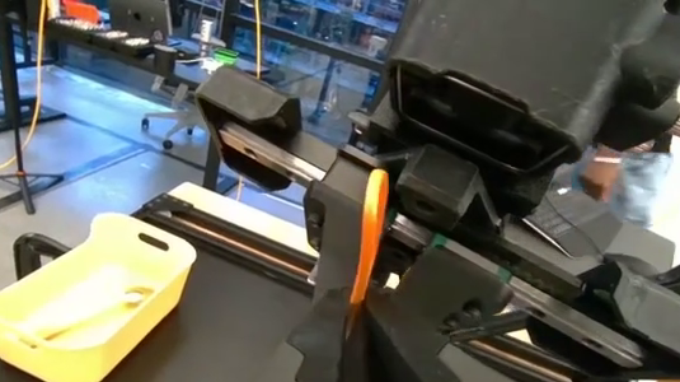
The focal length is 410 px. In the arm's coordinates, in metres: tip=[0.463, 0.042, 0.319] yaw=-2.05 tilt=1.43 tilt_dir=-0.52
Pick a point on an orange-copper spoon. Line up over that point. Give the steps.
Orange-copper spoon: at (370, 242)
Going straight down, the gripper lands: below the picture
Offset right in the picture: about -0.003 m
Offset up in the picture: about -0.001 m
Picture right, in the arm's axes = (cos(yaw), sin(yaw)) = (cos(-2.05), sin(-2.05)) = (-0.461, -0.887)
Picture up, in the arm's axes = (-sin(yaw), cos(yaw)) = (0.887, -0.461)
Move = offset right * picture right + offset up * picture up = -0.003 * (-0.461, -0.887) + (-0.001) * (0.887, -0.461) = (0.000, 0.003) m
Target = tip + move = (0.463, 0.042) + (0.000, 0.003) = (0.463, 0.045) m
Distance to move = sqrt(0.000^2 + 0.003^2) = 0.003 m
Already lined up (within 0.02 m)? 0.003 < 0.02, so yes
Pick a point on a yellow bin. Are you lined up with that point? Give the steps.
Yellow bin: at (80, 320)
Going straight down, the gripper lands: below the picture
Offset right in the picture: about -0.192 m
Offset up in the picture: about 0.268 m
Picture right, in the arm's axes = (cos(yaw), sin(yaw)) = (cos(-2.05), sin(-2.05)) = (-0.461, -0.887)
Picture up, in the arm's axes = (-sin(yaw), cos(yaw)) = (0.887, -0.461)
Move = offset right * picture right + offset up * picture up = -0.192 * (-0.461, -0.887) + 0.268 * (0.887, -0.461) = (0.326, 0.047) m
Target = tip + move = (0.463, 0.042) + (0.326, 0.047) = (0.789, 0.089) m
Distance to move = sqrt(0.326^2 + 0.047^2) = 0.329 m
Lined up (within 0.02 m)? 0.329 >= 0.02, so no
